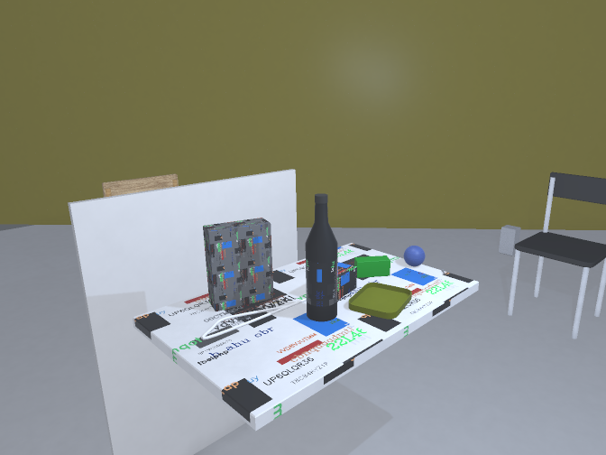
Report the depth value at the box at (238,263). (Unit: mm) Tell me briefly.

I'd estimate 1125 mm.

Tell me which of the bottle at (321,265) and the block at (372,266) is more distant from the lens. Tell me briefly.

The block is the farther one.

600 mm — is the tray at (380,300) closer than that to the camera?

nope

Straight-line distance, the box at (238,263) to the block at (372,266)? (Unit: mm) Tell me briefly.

It comes to 408 mm.

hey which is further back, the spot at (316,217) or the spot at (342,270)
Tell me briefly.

The spot at (342,270), by depth.

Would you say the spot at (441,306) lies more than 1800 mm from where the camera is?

nope

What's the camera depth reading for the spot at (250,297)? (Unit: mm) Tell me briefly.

Somewhere near 1164 mm.

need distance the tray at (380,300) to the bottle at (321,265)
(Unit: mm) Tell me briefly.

Estimated: 233 mm.

